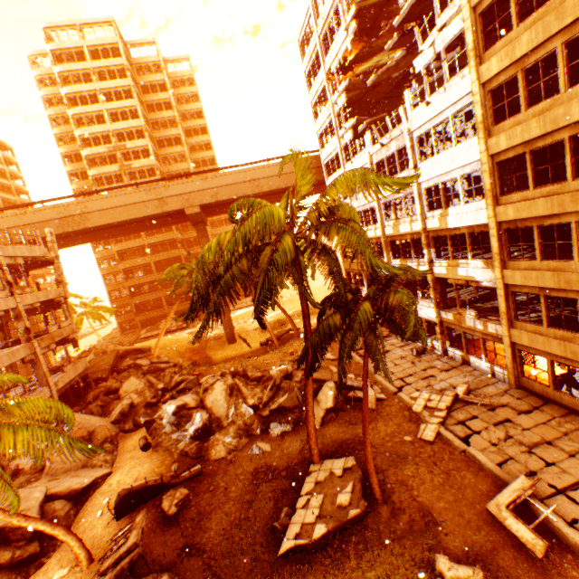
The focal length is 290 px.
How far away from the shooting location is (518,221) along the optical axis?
12695 mm

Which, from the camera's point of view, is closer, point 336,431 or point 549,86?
point 336,431

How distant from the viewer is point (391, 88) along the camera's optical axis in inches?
997

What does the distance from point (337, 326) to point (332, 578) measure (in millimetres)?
7038

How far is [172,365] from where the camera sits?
25078mm

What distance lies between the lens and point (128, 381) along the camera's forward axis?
73.8 ft

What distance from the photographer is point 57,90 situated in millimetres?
47219

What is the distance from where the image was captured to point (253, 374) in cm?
2042

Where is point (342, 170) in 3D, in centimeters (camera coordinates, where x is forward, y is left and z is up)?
(2742, -501, 1127)

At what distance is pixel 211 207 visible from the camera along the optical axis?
36.3 metres

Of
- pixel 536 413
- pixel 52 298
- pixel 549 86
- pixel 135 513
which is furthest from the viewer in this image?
pixel 52 298

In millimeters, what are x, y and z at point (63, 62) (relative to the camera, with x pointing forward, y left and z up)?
(45469, 35451, 35594)

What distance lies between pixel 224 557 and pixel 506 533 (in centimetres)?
917

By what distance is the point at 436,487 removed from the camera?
35.1ft

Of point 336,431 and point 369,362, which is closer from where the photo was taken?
point 336,431

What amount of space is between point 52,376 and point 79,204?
1831cm

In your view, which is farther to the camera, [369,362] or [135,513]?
[369,362]

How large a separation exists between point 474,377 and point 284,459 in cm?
1167

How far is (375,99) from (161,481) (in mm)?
32833

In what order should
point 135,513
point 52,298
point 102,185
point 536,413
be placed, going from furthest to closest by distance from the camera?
1. point 102,185
2. point 52,298
3. point 536,413
4. point 135,513

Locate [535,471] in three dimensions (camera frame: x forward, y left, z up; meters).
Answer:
(10.41, -8.84, -6.56)

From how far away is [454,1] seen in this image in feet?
42.4

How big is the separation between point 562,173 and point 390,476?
22.3 m
